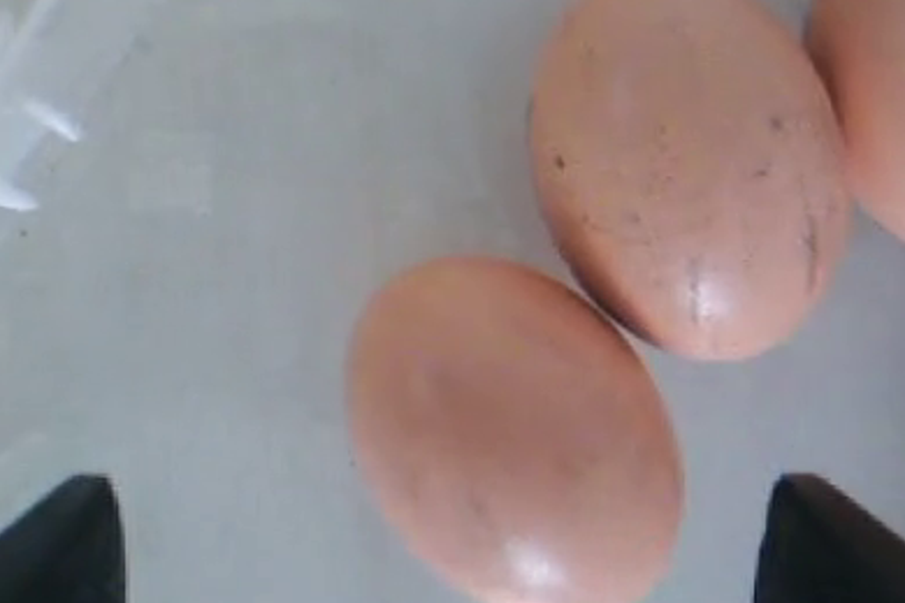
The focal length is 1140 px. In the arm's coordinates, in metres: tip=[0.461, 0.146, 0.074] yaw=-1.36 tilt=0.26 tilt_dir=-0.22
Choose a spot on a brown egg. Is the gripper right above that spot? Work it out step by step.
Brown egg: at (513, 437)
Spot straight below the gripper: (423, 469)
Error right in the picture ≈ 0.011 m
Error up in the picture ≈ 0.005 m
Picture right, in the arm's axes = (cos(yaw), sin(yaw)) = (cos(-1.36), sin(-1.36)) = (0.209, -0.978)
Picture up, in the arm's axes = (-sin(yaw), cos(yaw)) = (0.978, 0.209)
Move = error right × picture right + error up × picture up = 0.011 × (0.209, -0.978) + 0.005 × (0.978, 0.209) = (0.007, -0.010) m
Target = tip + move = (0.461, 0.146) + (0.007, -0.010) = (0.468, 0.136) m
Distance to move = √(0.007² + (-0.010)²) = 0.012 m
Lined up (within 0.02 m)? 0.012 < 0.02, so yes
